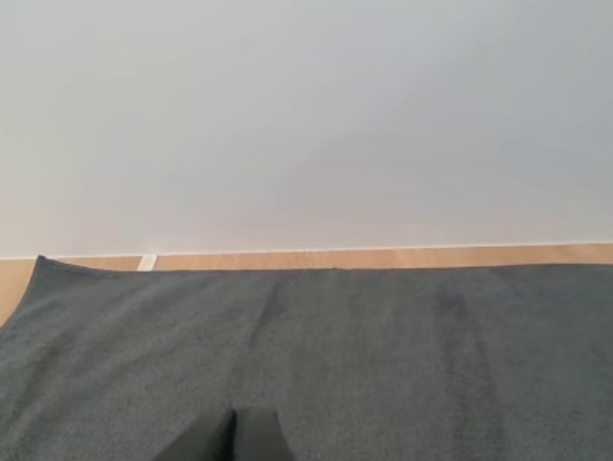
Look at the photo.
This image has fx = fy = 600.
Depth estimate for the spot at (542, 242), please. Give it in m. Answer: 0.493 m.
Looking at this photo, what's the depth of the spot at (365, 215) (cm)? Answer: 48.6 cm.
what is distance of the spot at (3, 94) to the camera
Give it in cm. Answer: 44.5 cm.
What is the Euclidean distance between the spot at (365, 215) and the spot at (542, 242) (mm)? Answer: 148 mm.
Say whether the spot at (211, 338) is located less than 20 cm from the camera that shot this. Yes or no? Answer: No.
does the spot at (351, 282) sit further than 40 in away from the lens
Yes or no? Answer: No.
